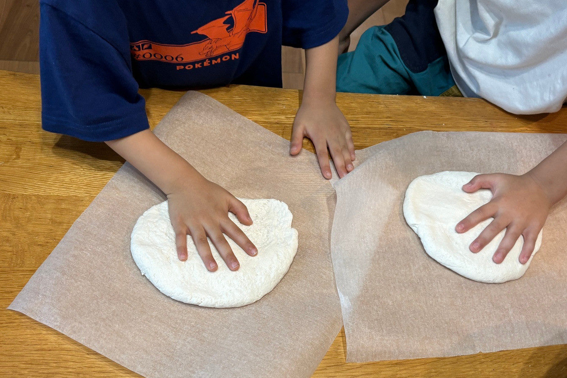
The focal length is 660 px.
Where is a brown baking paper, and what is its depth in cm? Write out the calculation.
Location: (185, 331)
Edges: (11, 307), (328, 235)
Size in pixels = √((328 - 11)² + (307 - 235)²) = 325 px
Physical size ≈ 35.6 cm
Depth = focal length · physical size / size in pixels = 660 · 35.6 / 325 = 72.3 cm
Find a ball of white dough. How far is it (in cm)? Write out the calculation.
Location: (222, 279)
Edges: (136, 263), (296, 251)
Size in pixels = √((296 - 136)² + (263 - 251)²) = 160 px
Physical size ≈ 18.1 cm
Depth = focal length · physical size / size in pixels = 660 · 18.1 / 160 = 74.7 cm
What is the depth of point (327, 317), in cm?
73.5
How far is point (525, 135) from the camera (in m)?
0.904
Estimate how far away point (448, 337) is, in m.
0.735
